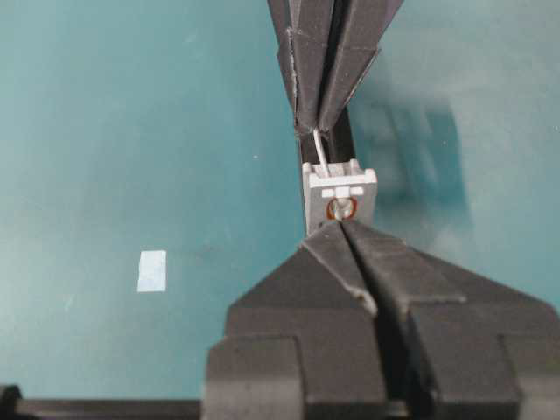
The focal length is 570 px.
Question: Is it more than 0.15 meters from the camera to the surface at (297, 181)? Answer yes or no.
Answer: Yes.

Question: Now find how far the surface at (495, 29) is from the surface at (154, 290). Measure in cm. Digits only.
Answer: 21.3

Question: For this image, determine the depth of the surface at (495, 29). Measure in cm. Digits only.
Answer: 28.9

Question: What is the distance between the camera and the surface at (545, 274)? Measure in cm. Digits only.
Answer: 21.1

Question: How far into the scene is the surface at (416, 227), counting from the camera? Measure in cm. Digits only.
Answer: 22.6

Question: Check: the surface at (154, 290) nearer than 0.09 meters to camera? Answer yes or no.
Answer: No.

